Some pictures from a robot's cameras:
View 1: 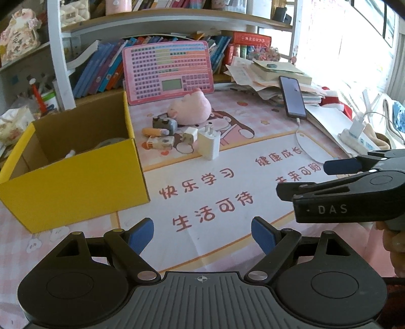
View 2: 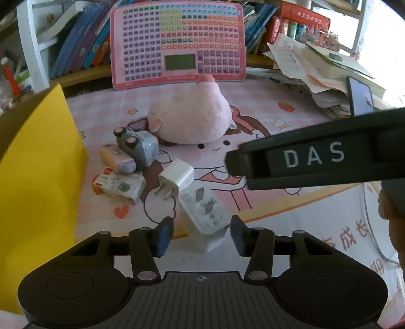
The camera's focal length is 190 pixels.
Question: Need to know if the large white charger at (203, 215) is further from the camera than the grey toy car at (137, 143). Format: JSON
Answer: {"result": false}

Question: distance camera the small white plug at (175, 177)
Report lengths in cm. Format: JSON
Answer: {"result_cm": 18.8}

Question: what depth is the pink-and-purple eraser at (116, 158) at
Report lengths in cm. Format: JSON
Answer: {"result_cm": 19.6}

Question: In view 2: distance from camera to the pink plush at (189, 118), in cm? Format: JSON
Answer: {"result_cm": 21.2}

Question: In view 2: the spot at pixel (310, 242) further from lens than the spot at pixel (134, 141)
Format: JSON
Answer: {"result": false}

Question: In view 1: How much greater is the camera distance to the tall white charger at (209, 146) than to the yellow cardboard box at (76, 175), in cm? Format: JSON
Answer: {"result_cm": 15.0}

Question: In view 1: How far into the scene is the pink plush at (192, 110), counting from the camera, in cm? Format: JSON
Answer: {"result_cm": 43.2}

